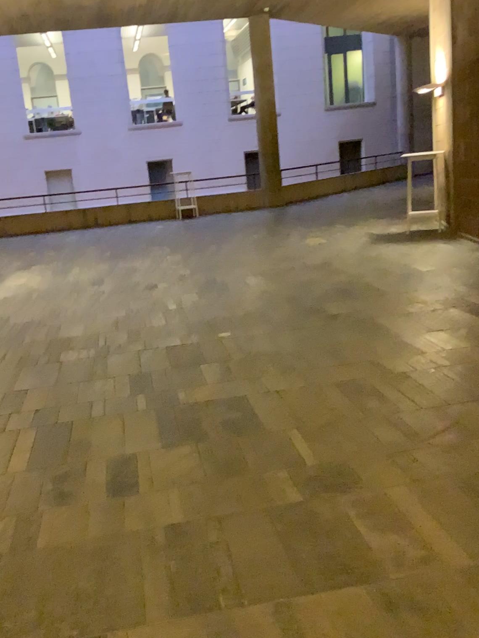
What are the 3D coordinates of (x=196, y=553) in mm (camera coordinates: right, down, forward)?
(-164, 892, 2557)

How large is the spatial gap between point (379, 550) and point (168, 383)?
7.48ft

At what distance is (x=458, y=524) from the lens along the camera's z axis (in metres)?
2.60

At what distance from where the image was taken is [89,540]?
106 inches

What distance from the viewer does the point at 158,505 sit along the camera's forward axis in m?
2.93

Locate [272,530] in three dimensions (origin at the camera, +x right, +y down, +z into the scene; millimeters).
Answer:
(128, 839, 2664)

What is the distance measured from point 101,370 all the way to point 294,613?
299 centimetres

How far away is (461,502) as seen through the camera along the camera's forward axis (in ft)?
9.01

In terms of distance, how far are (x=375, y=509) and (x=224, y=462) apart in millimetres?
842

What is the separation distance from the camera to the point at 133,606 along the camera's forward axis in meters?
2.27

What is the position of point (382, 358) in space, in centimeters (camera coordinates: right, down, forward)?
(96, 26, 455)

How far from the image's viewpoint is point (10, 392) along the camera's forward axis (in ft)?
15.0

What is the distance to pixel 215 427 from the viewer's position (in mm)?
3734

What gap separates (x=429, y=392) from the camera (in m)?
3.92

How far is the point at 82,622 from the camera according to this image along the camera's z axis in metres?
2.21
